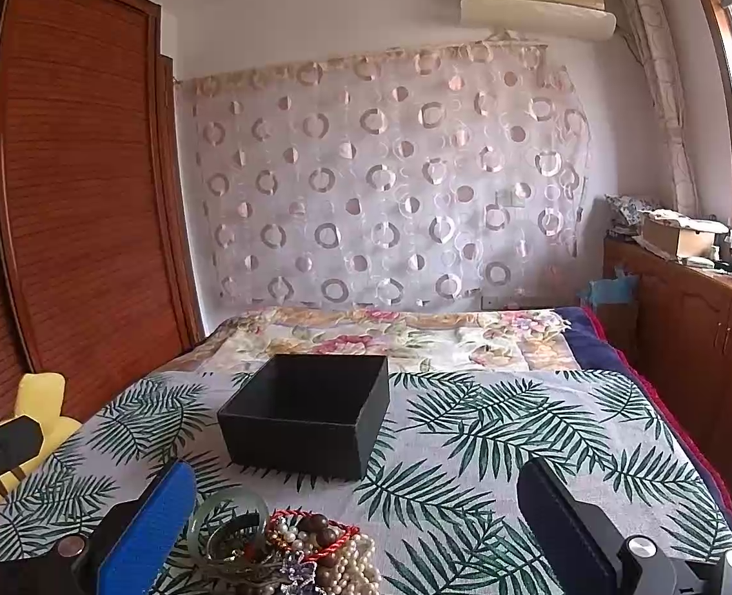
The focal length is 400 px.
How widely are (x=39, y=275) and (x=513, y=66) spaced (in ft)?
7.544

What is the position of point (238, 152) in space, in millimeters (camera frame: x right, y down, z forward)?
(-738, -877, 2168)

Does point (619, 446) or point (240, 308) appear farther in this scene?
point (240, 308)

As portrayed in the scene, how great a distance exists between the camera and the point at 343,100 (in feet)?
6.648

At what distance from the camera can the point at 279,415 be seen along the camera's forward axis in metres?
0.398

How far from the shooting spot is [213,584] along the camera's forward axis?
199 millimetres

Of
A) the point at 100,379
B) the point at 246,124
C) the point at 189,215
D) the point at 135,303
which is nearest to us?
the point at 100,379

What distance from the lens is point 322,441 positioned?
0.293 metres

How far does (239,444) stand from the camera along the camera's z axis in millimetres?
318

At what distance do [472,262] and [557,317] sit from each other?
0.827 m

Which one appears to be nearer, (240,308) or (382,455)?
(382,455)

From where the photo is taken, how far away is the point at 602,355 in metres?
1.069

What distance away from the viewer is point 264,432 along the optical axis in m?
0.306

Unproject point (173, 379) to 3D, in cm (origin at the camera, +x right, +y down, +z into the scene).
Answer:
(-28.2, 11.3, 52.2)

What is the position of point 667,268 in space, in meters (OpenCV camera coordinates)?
(1.307, -0.176, 1.362)

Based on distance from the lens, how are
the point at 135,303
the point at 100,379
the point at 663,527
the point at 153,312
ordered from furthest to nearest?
the point at 153,312, the point at 135,303, the point at 100,379, the point at 663,527

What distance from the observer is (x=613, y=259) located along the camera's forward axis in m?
1.888

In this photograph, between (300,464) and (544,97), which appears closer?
(300,464)

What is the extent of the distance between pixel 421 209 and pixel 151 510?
2.153 m

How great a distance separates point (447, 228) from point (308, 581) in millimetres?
2087

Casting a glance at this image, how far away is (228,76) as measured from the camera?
2050 millimetres

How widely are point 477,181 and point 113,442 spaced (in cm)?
205.9

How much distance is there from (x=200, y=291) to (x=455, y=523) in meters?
2.458
